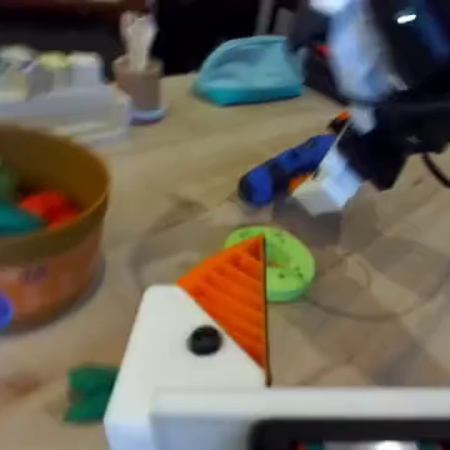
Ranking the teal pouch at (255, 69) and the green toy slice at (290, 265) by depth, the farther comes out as the teal pouch.
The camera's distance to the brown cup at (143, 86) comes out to 57.9 centimeters.
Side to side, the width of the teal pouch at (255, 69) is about 9.6 centimeters.
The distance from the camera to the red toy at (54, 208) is 33.8 centimeters.
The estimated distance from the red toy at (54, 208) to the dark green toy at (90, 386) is 13.8 centimeters.
